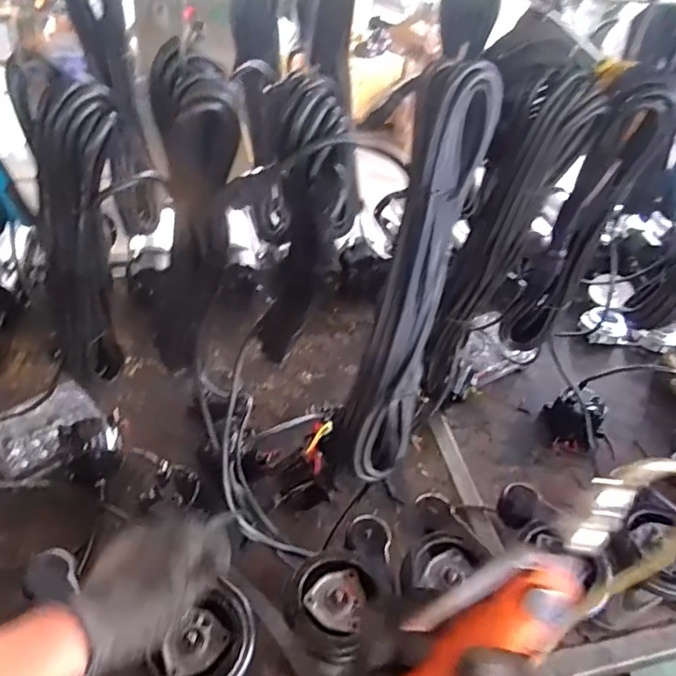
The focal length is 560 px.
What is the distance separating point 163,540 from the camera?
1.628 ft

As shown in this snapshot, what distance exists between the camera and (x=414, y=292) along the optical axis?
0.448m

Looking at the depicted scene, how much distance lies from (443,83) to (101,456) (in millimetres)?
719

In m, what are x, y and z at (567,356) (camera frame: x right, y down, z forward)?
(0.487, 0.039, 1.197)

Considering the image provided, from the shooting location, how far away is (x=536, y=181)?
526mm

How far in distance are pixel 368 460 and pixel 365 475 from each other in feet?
0.045

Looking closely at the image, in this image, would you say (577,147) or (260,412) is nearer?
(577,147)

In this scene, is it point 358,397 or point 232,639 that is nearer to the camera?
point 358,397

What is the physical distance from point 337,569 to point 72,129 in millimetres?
524

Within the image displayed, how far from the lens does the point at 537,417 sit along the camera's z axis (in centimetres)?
112.0

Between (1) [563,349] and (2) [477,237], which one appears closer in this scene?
(2) [477,237]

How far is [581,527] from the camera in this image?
1.106 feet

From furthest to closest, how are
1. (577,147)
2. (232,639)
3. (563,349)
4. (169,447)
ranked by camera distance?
(563,349) > (169,447) > (232,639) > (577,147)

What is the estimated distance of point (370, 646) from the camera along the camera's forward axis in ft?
1.009

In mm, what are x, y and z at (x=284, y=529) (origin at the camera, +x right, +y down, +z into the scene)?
(-81, 292, 858)

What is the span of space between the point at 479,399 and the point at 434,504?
0.404 meters

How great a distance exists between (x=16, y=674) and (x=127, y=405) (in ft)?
2.178

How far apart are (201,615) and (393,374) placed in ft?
1.183

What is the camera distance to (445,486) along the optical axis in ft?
3.142

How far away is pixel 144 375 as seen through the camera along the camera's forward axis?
3.465 feet

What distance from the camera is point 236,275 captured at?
1155 millimetres

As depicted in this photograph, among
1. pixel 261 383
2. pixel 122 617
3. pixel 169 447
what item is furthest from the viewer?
pixel 261 383

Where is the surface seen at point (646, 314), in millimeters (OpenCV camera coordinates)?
(412, -31, 752)
